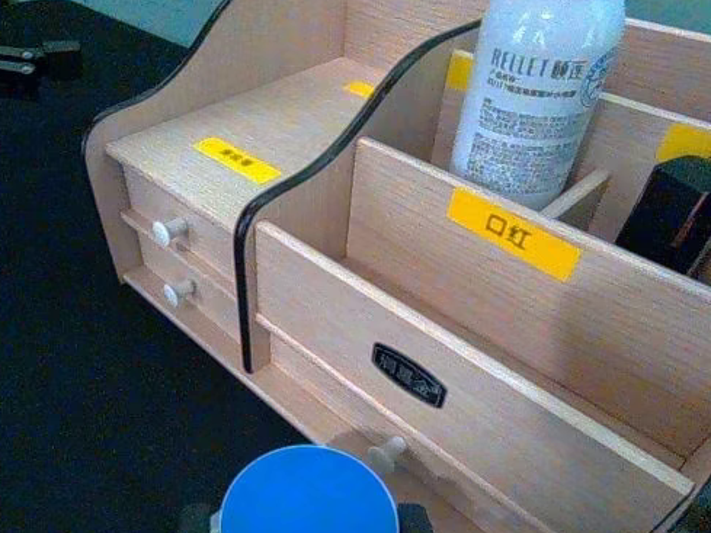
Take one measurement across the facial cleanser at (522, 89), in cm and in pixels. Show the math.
Real size ≈ 4.3 cm
Endpoints: (470, 76), (595, 107)
Size in the image = √((595 − 470)² + (107 − 76)²) = 129 px
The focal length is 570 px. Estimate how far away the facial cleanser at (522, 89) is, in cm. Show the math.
Depth = focal length × real size ÷ size in the image = 570 × 4.3 ÷ 129 = 19.0 cm
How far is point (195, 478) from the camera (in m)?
0.245
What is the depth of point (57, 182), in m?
0.413
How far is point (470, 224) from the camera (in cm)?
21.2
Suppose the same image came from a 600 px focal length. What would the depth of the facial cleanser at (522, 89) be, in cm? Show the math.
Depth = focal length × real size ÷ size in the image = 600 × 4.3 ÷ 129 = 20.0 cm
